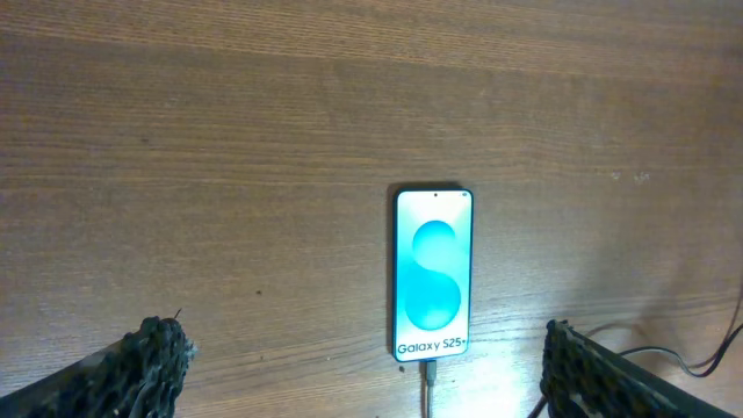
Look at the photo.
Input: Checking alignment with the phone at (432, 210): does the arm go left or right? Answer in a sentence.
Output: The phone lies to the gripper's right.
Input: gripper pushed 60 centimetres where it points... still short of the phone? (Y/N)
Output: N
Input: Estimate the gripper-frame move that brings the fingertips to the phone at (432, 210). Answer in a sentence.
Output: Move 5.4 centimetres to the right, 7.6 centimetres down and 23.1 centimetres forward.
